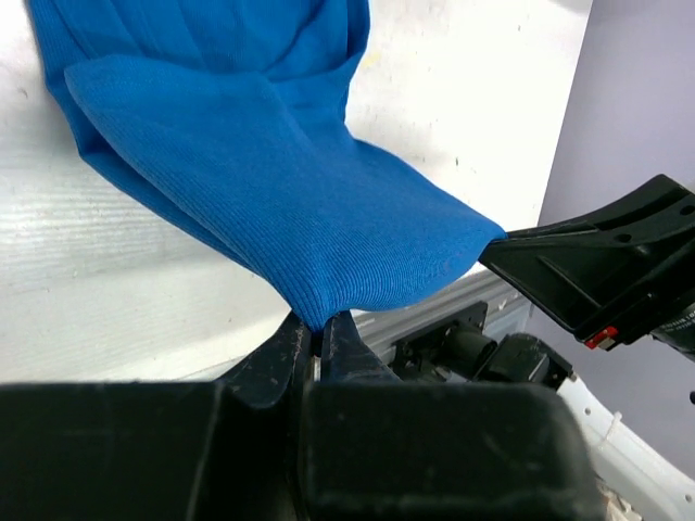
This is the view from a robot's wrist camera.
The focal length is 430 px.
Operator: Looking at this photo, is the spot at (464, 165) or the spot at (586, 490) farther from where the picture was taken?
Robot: the spot at (464, 165)
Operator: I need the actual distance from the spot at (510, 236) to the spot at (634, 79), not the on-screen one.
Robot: approximately 20.2 inches
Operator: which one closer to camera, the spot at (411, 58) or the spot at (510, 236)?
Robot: the spot at (510, 236)
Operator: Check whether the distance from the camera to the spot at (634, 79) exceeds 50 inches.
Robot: no
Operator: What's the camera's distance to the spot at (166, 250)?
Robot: approximately 10.7 inches
